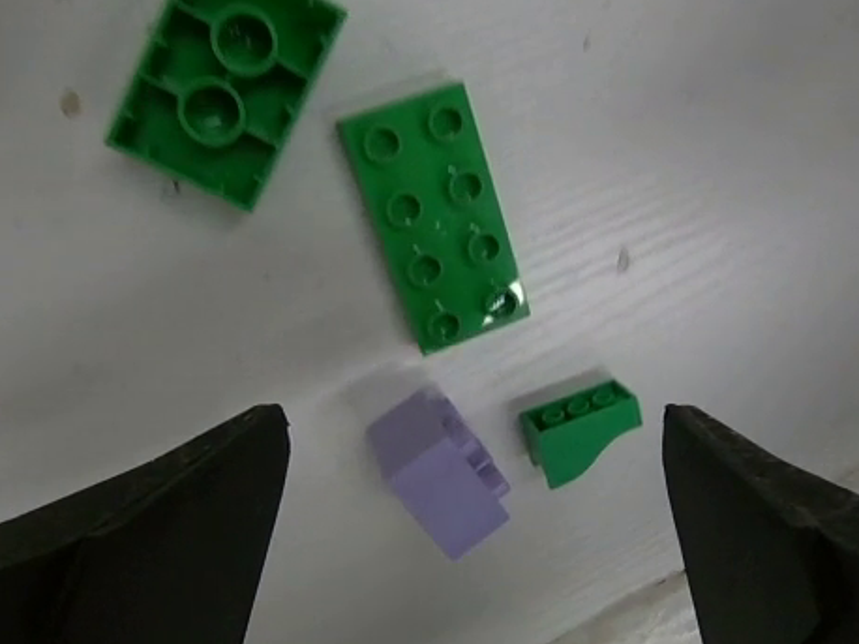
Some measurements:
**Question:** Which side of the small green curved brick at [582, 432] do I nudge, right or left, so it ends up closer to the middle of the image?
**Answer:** Right.

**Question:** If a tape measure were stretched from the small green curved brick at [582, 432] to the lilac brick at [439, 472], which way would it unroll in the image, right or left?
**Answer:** Left.

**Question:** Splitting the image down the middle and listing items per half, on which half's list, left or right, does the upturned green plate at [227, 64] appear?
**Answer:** Left.

